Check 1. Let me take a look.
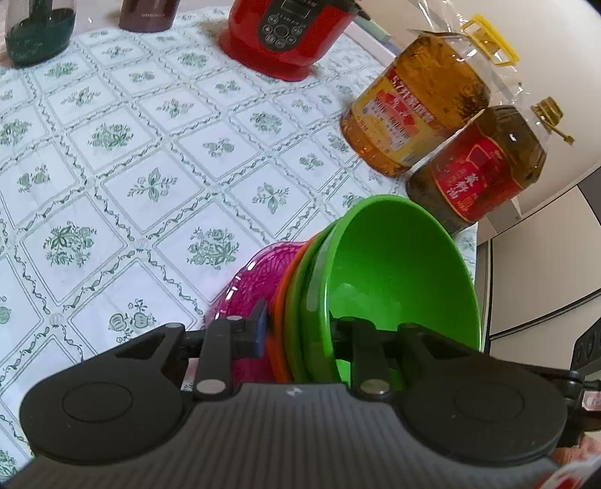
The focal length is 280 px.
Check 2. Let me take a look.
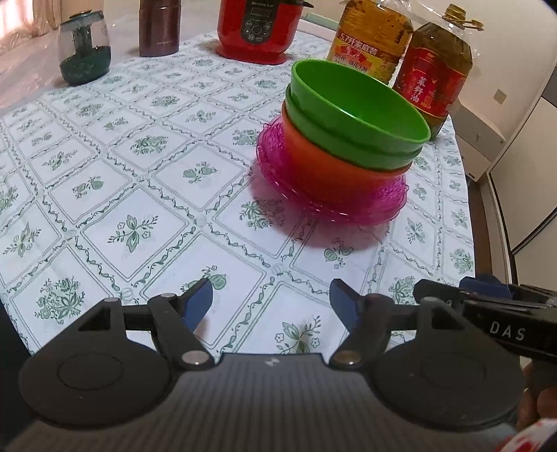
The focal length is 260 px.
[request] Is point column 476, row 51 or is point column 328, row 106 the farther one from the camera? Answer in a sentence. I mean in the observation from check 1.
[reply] Point column 328, row 106 sits farther back.
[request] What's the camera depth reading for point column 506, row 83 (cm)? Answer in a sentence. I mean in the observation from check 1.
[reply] It's 107.1 cm away.
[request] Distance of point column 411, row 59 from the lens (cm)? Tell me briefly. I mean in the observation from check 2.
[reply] Roughly 43.4 cm from the viewpoint.
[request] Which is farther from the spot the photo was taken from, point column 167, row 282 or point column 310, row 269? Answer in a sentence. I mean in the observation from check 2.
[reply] I'd go with point column 310, row 269.
